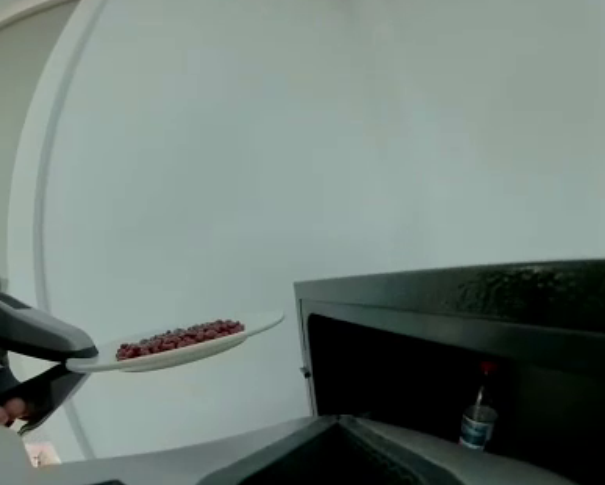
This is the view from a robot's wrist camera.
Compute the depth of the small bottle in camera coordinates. 0.247 m
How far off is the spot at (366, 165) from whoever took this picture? 0.689 m
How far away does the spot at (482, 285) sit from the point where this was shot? 0.069 m
